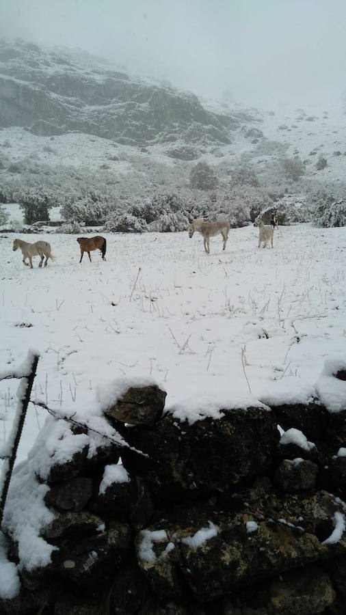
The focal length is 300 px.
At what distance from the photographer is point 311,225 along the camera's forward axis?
69.2 feet

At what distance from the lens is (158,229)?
21.5 metres

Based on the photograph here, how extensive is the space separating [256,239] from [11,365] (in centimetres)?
1579

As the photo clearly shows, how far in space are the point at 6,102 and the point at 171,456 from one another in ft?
314

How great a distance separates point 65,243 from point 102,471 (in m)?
17.0

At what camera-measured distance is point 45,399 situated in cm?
434

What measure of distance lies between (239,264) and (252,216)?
14097mm

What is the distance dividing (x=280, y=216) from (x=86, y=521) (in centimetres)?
2353

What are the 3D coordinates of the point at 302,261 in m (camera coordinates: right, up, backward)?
(5.12, 1.83, -11.67)

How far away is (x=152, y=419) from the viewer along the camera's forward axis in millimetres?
2506

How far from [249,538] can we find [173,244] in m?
15.8

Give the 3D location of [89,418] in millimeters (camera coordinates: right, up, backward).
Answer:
(-684, -915, -2430)

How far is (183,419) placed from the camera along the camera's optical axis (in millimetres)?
2484

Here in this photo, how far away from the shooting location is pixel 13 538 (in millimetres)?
2104

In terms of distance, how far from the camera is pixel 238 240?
18047 millimetres

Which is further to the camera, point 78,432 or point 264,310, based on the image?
point 264,310

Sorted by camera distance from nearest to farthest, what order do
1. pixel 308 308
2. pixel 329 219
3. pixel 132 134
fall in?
pixel 308 308
pixel 329 219
pixel 132 134

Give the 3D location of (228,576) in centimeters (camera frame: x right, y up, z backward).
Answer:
(38, -187, -206)

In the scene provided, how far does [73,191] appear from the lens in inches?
1094

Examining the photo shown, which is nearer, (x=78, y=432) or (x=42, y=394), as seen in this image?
(x=78, y=432)

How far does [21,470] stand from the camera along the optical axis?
2428mm

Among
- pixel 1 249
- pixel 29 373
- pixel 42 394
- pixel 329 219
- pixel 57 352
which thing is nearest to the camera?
pixel 29 373
